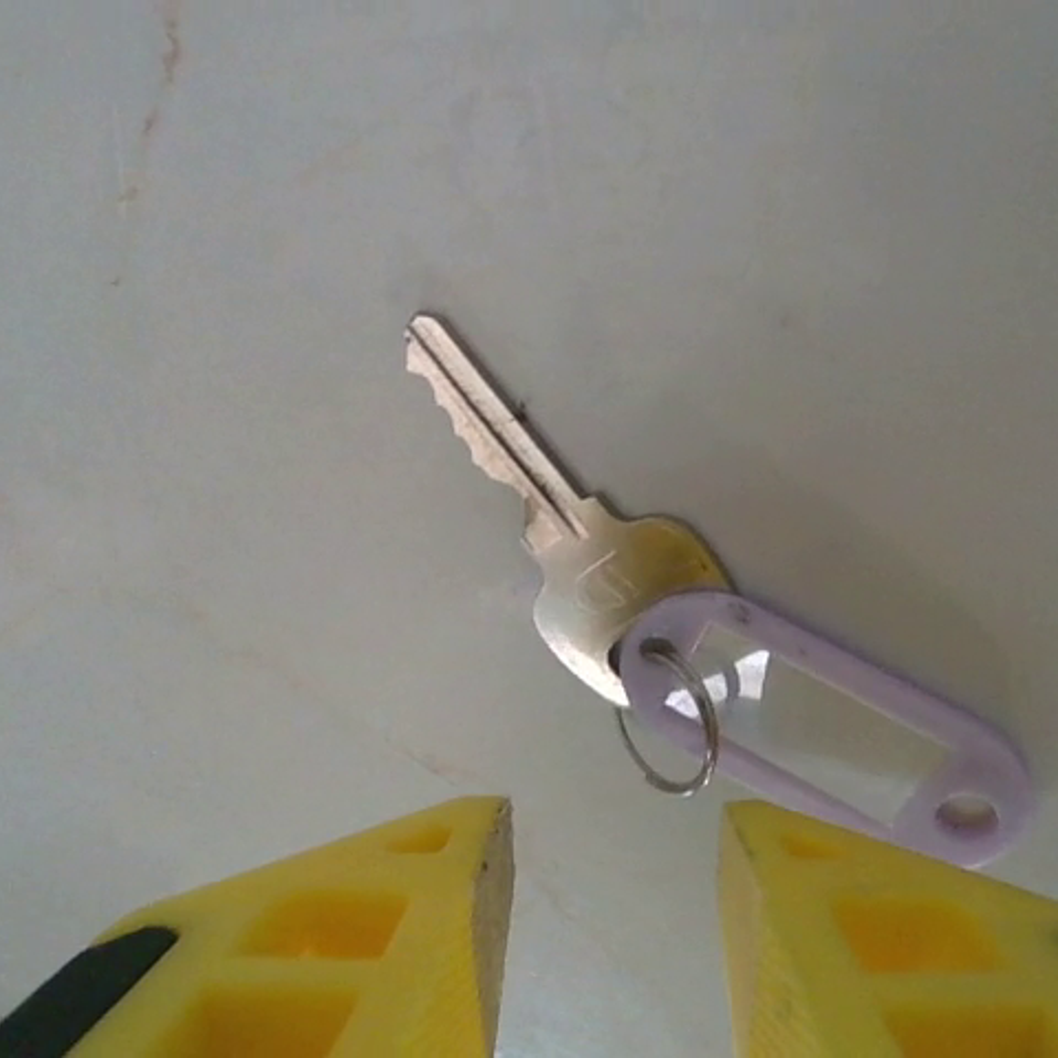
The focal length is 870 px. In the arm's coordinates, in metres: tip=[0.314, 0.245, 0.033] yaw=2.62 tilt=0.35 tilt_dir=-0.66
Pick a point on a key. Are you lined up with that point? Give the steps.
Key: at (565, 541)
Spot straight below the gripper: (666, 737)
Error right in the picture ≈ -0.014 m
Error up in the picture ≈ 0.026 m
Picture right, in the arm's axes = (cos(yaw), sin(yaw)) = (cos(2.62), sin(2.62)) = (-0.867, 0.498)
Picture up, in the arm's axes = (-sin(yaw), cos(yaw)) = (-0.498, -0.867)
Move = error right × picture right + error up × picture up = -0.014 × (-0.867, 0.498) + 0.026 × (-0.498, -0.867) = (-0.001, -0.030) m
Goal = tip + move = (0.314, 0.245) + (-0.001, -0.030) = (0.313, 0.215) m
Length of the move = √((-0.001)² + (-0.030)²) = 0.030 m
Lined up (within 0.02 m)? 0.030 ≥ 0.02, so no
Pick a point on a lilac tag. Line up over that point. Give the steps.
Lilac tag: at (851, 739)
Spot straight below the gripper: (666, 737)
Error right in the picture ≈ 0.022 m
Error up in the picture ≈ 0.004 m
Picture right, in the arm's axes = (cos(yaw), sin(yaw)) = (cos(2.62), sin(2.62)) = (-0.867, 0.498)
Picture up, in the arm's axes = (-sin(yaw), cos(yaw)) = (-0.498, -0.867)
Move = error right × picture right + error up × picture up = 0.022 × (-0.867, 0.498) + 0.004 × (-0.498, -0.867) = (-0.021, 0.007) m
Goal = tip + move = (0.314, 0.245) + (-0.021, 0.007) = (0.293, 0.252) m
Length of the move = √((-0.021)² + 0.007²) = 0.022 m
Lined up before moving (within 0.02 m)? 0.022 ≥ 0.02, so no
